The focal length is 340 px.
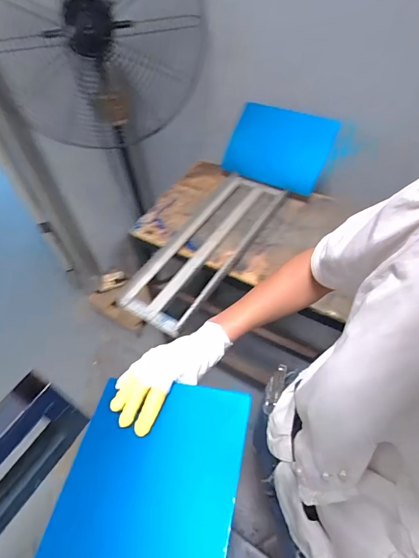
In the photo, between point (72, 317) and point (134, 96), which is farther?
point (72, 317)

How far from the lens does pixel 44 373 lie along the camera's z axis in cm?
193.8

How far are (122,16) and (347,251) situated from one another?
3.579ft

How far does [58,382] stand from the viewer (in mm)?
1992

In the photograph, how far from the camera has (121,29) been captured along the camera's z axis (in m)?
0.958

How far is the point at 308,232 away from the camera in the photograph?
93.6cm

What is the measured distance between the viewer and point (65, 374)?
79.12 inches

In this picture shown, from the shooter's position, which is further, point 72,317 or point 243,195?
point 72,317

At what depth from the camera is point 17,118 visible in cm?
104.1

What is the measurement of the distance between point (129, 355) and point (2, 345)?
2.639 feet

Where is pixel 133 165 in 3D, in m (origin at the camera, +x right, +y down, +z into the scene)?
(-0.305, -0.455, 1.365)

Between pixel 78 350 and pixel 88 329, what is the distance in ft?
0.445

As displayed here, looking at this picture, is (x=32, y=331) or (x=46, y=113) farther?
(x=32, y=331)

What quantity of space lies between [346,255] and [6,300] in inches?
74.47

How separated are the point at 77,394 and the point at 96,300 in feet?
2.555

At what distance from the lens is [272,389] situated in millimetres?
540

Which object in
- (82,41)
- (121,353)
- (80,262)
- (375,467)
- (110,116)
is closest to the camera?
(375,467)

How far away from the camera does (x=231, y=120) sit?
4.595ft

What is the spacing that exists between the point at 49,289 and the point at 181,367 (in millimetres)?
1655

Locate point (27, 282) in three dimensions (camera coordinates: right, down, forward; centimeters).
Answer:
(-96.1, 2.1, 179.9)

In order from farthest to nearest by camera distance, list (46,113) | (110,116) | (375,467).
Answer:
(110,116) > (46,113) > (375,467)

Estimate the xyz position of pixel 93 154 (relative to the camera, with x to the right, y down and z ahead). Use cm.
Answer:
(-40.8, -44.1, 120.0)

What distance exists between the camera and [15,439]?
0.557m
